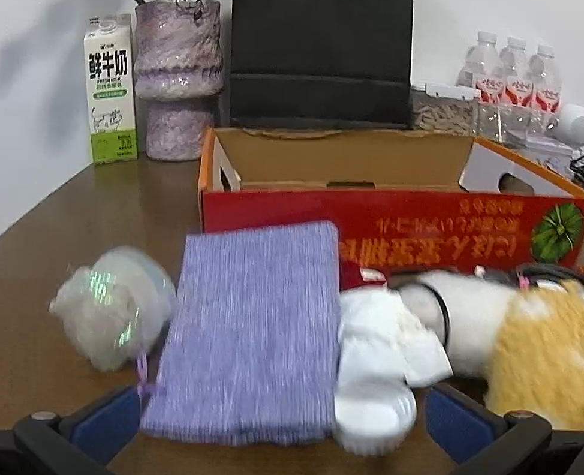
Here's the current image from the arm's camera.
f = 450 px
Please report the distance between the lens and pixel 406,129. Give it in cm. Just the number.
63.6
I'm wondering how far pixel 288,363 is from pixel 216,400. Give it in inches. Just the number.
1.5
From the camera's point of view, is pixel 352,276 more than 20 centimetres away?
yes
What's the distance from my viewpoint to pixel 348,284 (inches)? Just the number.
10.4
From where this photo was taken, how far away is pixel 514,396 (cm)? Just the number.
16.1
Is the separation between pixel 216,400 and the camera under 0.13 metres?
no
